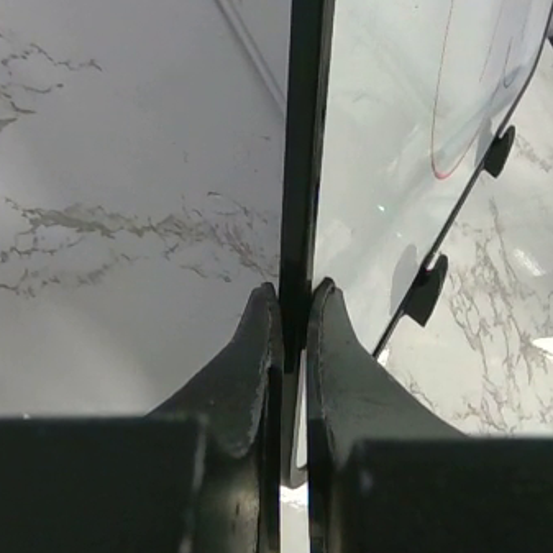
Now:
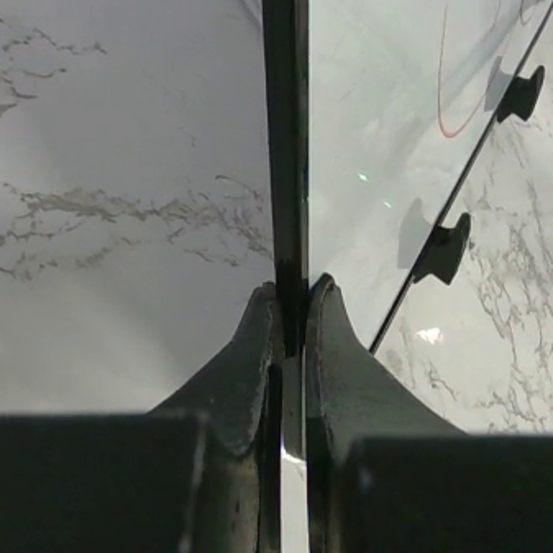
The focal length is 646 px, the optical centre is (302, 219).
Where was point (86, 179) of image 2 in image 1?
[85, 195]
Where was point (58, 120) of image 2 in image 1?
[56, 135]
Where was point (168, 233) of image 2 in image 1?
[164, 249]
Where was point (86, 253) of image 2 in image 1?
[87, 269]
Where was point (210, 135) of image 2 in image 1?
[201, 152]
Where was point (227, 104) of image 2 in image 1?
[216, 121]
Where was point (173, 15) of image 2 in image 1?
[163, 33]
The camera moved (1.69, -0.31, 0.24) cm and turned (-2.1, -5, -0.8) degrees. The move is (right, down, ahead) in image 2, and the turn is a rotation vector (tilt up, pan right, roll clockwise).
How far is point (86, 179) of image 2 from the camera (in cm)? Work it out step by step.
In image 1: (85, 195)
Lens distortion: small
With the camera's turn undone = (85, 195) rotated by (2.1, 5, 0.8) degrees = (146, 170)
Shift in x = 146 − 86 = 60 px
Pixels from centre = 146 − 302 = -156 px
Depth = (focal length × move right − pixels from centre × move ahead) ÷ shift = (646 × 1.69 − (-156) × 0.24) ÷ 60 = (1091.74 − (-37.44)) ÷ 60 = 1129.18 ÷ 60 = 18.8 cm
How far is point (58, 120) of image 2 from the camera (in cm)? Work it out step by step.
In image 1: (56, 135)
Lens distortion: small
With the camera's turn undone = (56, 135) rotated by (2.1, 5, 0.8) degrees = (119, 111)
Shift in x = 119 − 58 = 61 px
Pixels from centre = 119 − 302 = -183 px
Depth = (focal length × move right − pixels from centre × move ahead) ÷ shift = (646 × 1.69 − (-183) × 0.24) ÷ 61 = (1091.74 − (-43.92)) ÷ 61 = 1135.66 ÷ 61 = 18.6 cm
